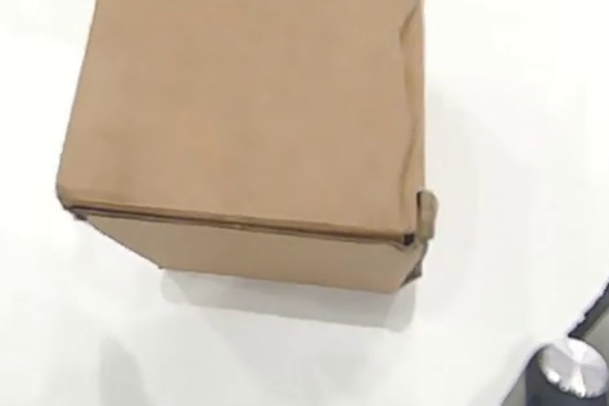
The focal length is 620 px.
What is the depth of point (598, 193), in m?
0.201
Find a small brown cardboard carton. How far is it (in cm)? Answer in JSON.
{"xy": [256, 98], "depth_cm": 14.4}
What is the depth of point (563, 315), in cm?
19.1
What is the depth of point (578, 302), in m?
0.192
